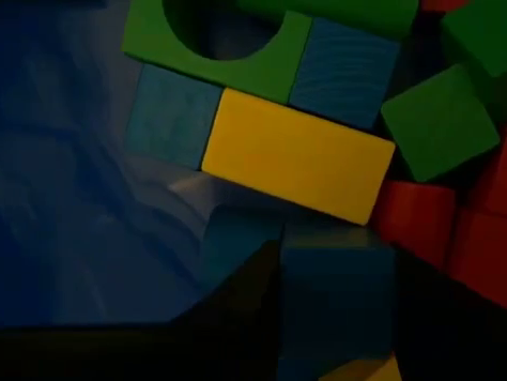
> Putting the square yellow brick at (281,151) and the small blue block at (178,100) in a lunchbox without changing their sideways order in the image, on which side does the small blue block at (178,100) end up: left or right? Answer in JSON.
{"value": "left"}
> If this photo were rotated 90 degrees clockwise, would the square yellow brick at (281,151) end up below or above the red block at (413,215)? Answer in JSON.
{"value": "above"}
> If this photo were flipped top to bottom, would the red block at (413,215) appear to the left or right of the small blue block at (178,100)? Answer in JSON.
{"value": "right"}
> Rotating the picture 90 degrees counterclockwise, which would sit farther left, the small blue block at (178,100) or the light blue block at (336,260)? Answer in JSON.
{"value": "the small blue block"}
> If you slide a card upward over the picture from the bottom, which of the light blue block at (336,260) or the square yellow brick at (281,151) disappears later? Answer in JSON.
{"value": "the square yellow brick"}
